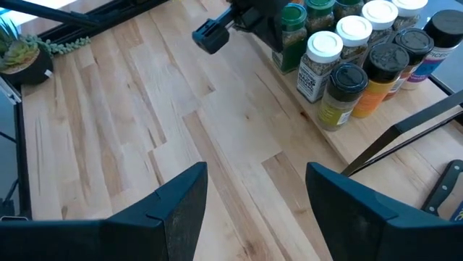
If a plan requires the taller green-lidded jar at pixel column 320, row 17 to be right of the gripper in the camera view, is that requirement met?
yes
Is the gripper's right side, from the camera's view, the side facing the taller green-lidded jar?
yes
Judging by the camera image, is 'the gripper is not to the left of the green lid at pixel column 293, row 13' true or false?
false
